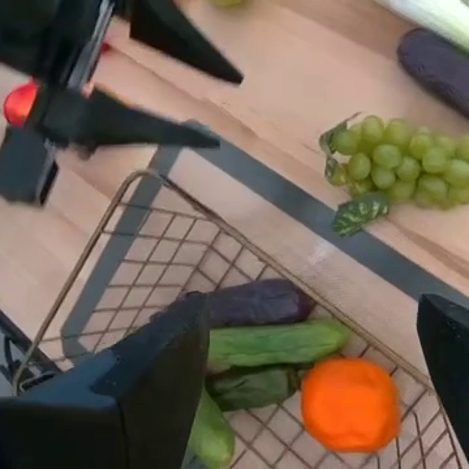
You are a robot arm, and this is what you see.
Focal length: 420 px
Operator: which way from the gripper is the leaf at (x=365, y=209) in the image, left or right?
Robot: Right.
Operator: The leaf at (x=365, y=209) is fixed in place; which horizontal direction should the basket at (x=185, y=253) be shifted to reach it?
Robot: Right.
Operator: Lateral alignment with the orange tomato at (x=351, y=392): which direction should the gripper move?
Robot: Right.
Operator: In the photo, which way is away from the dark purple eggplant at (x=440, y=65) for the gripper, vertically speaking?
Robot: Down.
